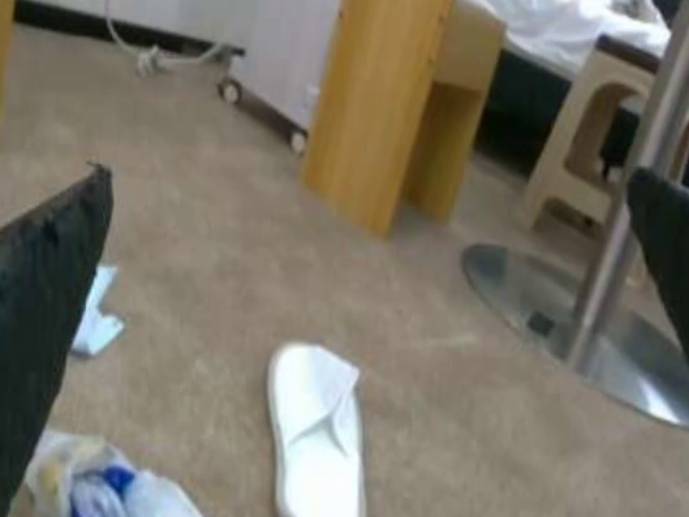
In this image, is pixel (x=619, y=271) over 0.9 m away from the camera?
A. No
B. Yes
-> B.
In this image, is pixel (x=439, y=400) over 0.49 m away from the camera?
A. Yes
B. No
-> A.
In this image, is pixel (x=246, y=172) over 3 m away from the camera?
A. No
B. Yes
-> A.
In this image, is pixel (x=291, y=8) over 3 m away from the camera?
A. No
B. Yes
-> A.
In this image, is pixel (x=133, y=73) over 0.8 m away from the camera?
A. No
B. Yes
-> B.
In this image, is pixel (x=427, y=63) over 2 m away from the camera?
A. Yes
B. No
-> B.
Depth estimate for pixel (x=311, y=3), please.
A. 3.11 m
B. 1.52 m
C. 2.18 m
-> B.
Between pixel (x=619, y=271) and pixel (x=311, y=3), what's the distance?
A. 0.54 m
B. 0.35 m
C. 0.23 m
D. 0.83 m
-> D.
